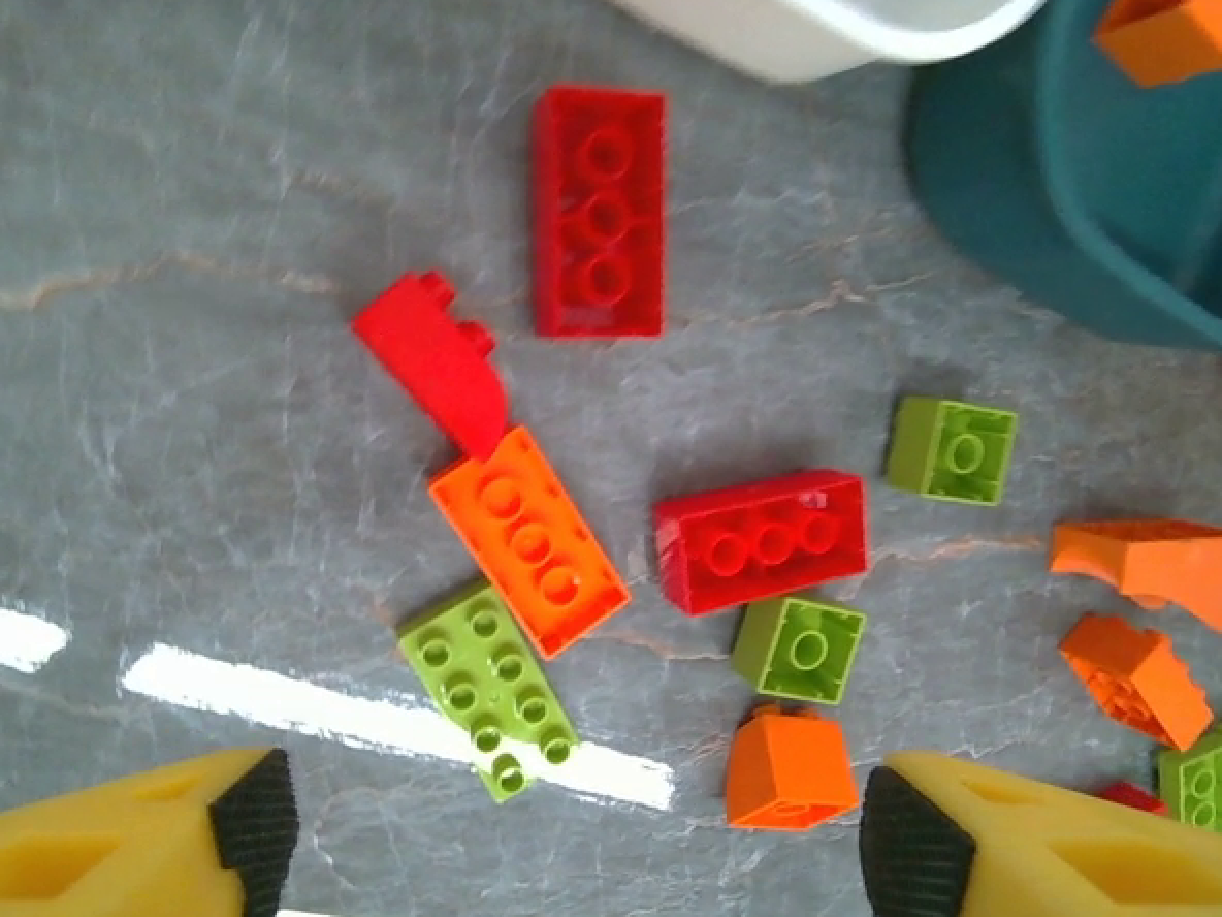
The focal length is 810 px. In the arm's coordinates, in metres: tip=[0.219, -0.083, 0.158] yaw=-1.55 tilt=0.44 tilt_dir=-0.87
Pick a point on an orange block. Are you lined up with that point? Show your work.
Orange block: at (506, 504)
Where the gripper would land: (403, 522)
Offset right in the picture ~ 0.028 m
Offset up in the picture ~ 0.005 m
Picture right, in the arm's axes = (cos(yaw), sin(yaw)) = (cos(-1.55), sin(-1.55)) = (0.021, -1.000)
Picture up, in the arm's axes = (-sin(yaw), cos(yaw)) = (1.000, 0.021)
Move = offset right * picture right + offset up * picture up = 0.028 * (0.021, -1.000) + 0.005 * (1.000, 0.021) = (0.006, -0.028) m
New position = tip + move = (0.219, -0.083) + (0.006, -0.028) = (0.225, -0.111) m
Length of the move = sqrt(0.006**2 + (-0.028)**2) = 0.029 m
Lined up (within 0.02 m)? 0.029 >= 0.02, so no
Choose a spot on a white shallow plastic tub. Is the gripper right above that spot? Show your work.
White shallow plastic tub: at (787, 36)
Where the gripper would land: (403, 522)
Offset right in the picture ~ 0.095 m
Offset up in the picture ~ 0.123 m
Picture right, in the arm's axes = (cos(yaw), sin(yaw)) = (cos(-1.55), sin(-1.55)) = (0.021, -1.000)
Picture up, in the arm's axes = (-sin(yaw), cos(yaw)) = (1.000, 0.021)
Move = offset right * picture right + offset up * picture up = 0.095 * (0.021, -1.000) + 0.123 * (1.000, 0.021) = (0.125, -0.092) m
New position = tip + move = (0.219, -0.083) + (0.125, -0.092) = (0.344, -0.175) m
Length of the move = sqrt(0.125**2 + (-0.092)**2) = 0.155 m
Lined up (within 0.02 m)? 0.155 >= 0.02, so no
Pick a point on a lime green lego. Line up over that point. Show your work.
Lime green lego: at (952, 449)
Where the gripper would land: (403, 522)
Offset right in the picture ~ 0.173 m
Offset up in the picture ~ 0.012 m
Picture right, in the arm's axes = (cos(yaw), sin(yaw)) = (cos(-1.55), sin(-1.55)) = (0.021, -1.000)
Picture up, in the arm's axes = (-sin(yaw), cos(yaw)) = (1.000, 0.021)
Move = offset right * picture right + offset up * picture up = 0.173 * (0.021, -1.000) + 0.012 * (1.000, 0.021) = (0.016, -0.173) m
New position = tip + move = (0.219, -0.083) + (0.016, -0.173) = (0.235, -0.256) m
Length of the move = sqrt(0.016**2 + (-0.173)**2) = 0.174 m
Lined up before the move (within 0.02 m)? 0.174 >= 0.02, so no
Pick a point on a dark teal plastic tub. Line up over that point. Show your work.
Dark teal plastic tub: at (1066, 174)
Where the gripper would land: (403, 522)
Offset right in the picture ~ 0.161 m
Offset up in the picture ~ 0.089 m
Picture right, in the arm's axes = (cos(yaw), sin(yaw)) = (cos(-1.55), sin(-1.55)) = (0.021, -1.000)
Picture up, in the arm's axes = (-sin(yaw), cos(yaw)) = (1.000, 0.021)
Move = offset right * picture right + offset up * picture up = 0.161 * (0.021, -1.000) + 0.089 * (1.000, 0.021) = (0.092, -0.159) m
New position = tip + move = (0.219, -0.083) + (0.092, -0.159) = (0.311, -0.242) m
Length of the move = sqrt(0.092**2 + (-0.159)**2) = 0.184 m
Lined up before the move (within 0.02 m)? 0.184 >= 0.02, so no
